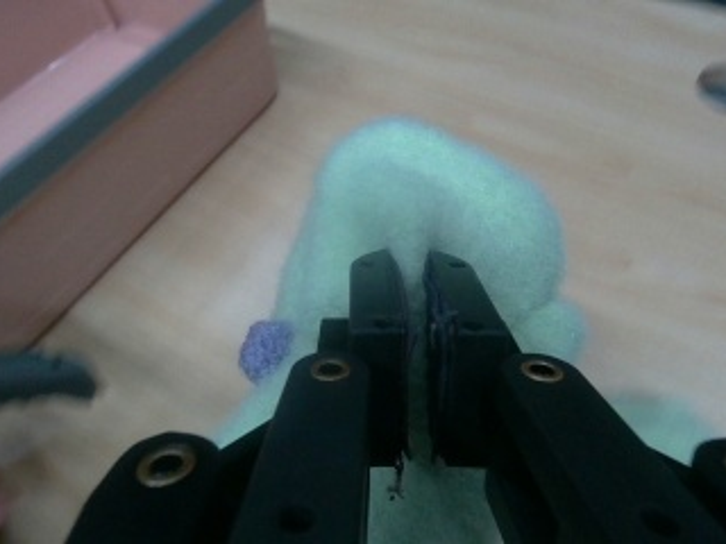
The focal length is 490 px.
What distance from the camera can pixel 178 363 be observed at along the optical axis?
9.39 inches

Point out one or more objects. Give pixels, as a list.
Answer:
- green glove (434, 191)

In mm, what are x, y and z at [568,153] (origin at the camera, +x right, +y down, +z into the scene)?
(123, -72, 297)

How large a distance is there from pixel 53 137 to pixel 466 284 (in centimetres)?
19.1

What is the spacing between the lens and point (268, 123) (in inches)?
12.74

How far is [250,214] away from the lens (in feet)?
0.935

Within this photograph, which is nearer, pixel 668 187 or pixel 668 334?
pixel 668 334

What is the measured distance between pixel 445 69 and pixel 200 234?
0.203 metres

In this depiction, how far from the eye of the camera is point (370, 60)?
13.93 inches

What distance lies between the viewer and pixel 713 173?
0.283m

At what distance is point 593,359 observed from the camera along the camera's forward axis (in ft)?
0.751

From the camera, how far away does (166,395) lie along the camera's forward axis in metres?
0.230

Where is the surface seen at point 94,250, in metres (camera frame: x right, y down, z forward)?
(-0.138, -0.011, 0.252)

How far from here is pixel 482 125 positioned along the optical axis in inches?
12.32

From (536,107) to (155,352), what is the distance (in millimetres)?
271

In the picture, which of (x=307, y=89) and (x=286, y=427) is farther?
(x=307, y=89)

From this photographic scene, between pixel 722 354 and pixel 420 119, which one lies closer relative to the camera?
pixel 722 354

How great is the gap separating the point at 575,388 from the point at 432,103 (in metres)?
0.290
